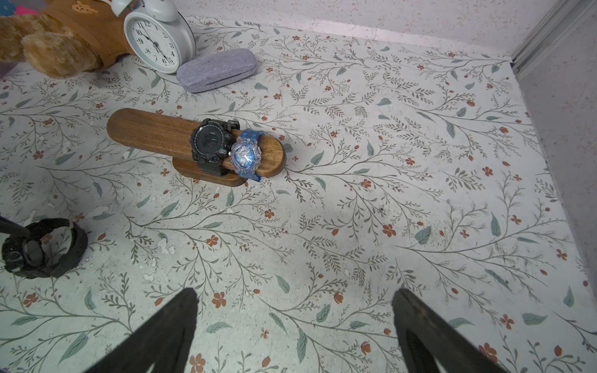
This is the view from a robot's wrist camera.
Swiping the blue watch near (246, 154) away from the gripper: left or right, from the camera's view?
left
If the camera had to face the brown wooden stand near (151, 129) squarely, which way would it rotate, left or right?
left
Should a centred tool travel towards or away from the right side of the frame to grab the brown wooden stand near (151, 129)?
away from
